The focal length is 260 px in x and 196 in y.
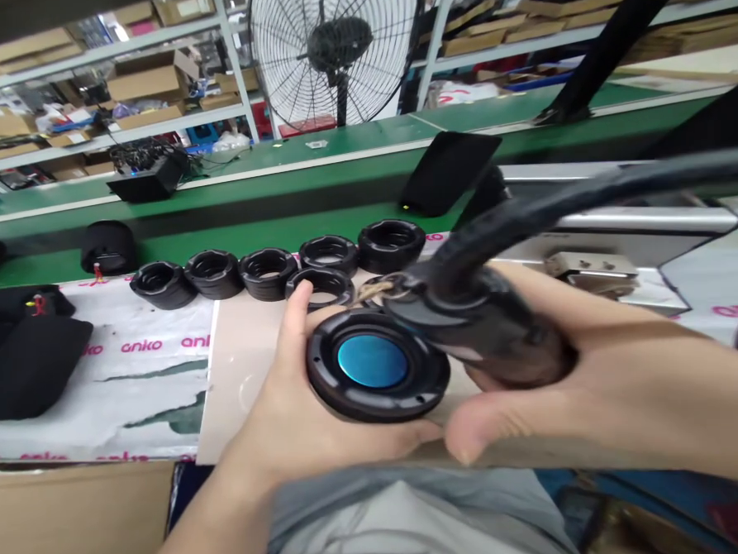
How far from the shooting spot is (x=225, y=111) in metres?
1.28

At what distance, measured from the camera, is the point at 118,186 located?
47.7 cm

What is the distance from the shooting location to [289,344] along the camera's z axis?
0.17 m

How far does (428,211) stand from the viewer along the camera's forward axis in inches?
19.15

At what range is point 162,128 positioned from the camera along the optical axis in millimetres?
1241

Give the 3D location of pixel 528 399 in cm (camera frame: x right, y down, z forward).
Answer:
(5.9, 6.6, 14.1)

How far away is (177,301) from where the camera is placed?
31.4 cm

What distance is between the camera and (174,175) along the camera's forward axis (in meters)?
0.55

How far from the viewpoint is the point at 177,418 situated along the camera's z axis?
9.46 inches

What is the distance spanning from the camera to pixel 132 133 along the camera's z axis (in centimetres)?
119.6
